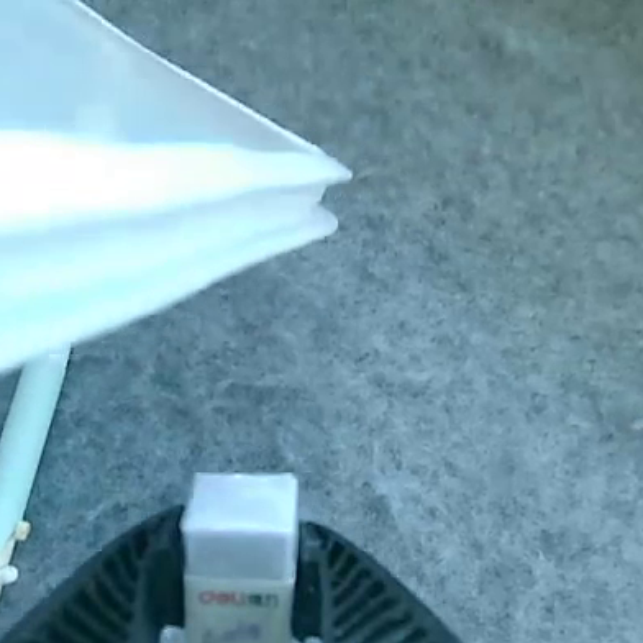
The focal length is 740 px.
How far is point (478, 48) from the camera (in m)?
0.30
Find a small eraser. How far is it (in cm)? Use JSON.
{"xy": [238, 611], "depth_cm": 11.8}
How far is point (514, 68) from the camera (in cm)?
29.4
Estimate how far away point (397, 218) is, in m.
0.26
